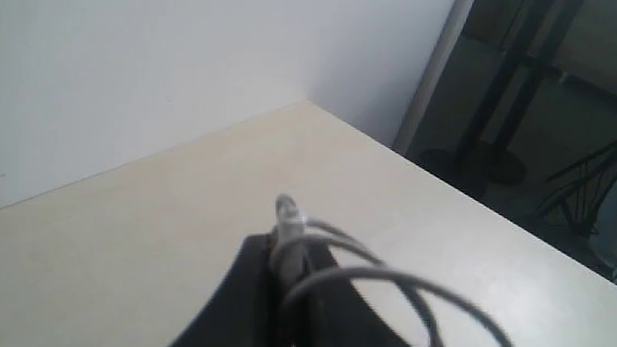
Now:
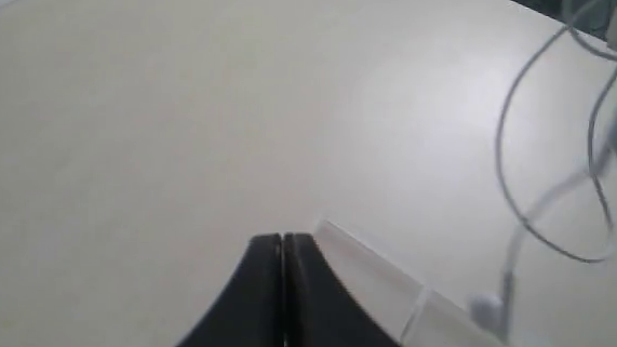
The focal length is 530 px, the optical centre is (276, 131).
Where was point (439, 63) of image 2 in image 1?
[467, 294]
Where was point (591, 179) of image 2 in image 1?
out of view
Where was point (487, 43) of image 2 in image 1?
[515, 280]
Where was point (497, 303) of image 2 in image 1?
out of view
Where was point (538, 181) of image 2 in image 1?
out of view
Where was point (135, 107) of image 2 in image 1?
[171, 299]
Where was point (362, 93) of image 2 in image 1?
[389, 316]
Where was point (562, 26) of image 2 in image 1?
[590, 272]
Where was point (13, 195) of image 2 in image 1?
out of view
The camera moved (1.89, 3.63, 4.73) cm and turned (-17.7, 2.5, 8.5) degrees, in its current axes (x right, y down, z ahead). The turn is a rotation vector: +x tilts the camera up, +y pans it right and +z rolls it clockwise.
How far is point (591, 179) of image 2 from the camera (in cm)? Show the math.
In image 1: out of view, so can't triangulate
Depth by eye ~ 52.2 cm
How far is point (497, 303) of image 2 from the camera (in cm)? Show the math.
In image 1: out of view, so can't triangulate
Depth by eye ~ 41.3 cm
